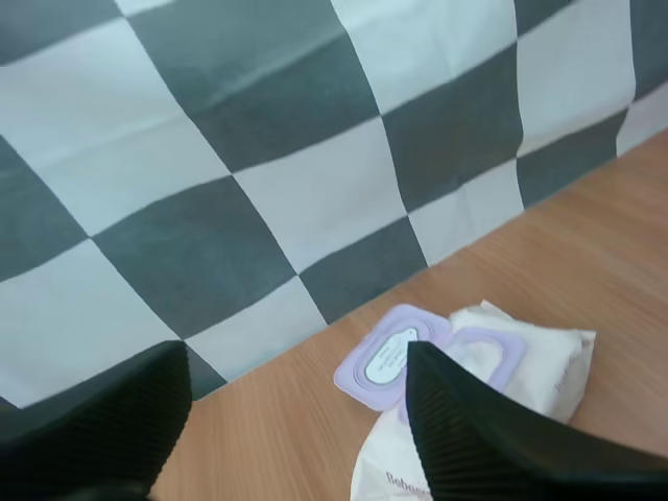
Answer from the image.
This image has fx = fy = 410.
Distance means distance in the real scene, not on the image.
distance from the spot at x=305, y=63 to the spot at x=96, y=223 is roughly 24.6 cm
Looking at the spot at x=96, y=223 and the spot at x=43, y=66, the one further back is the spot at x=96, y=223.
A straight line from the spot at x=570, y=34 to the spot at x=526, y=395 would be 36.9 cm long.
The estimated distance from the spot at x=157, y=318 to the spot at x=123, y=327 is 3.6 cm.
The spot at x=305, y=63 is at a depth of 35.0 cm.
